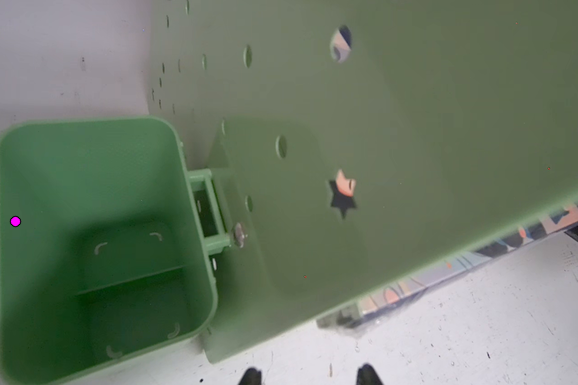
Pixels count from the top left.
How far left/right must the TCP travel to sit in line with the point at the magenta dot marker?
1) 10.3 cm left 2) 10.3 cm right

1

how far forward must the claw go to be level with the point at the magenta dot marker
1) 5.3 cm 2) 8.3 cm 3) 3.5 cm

3

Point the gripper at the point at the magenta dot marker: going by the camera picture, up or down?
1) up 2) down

1

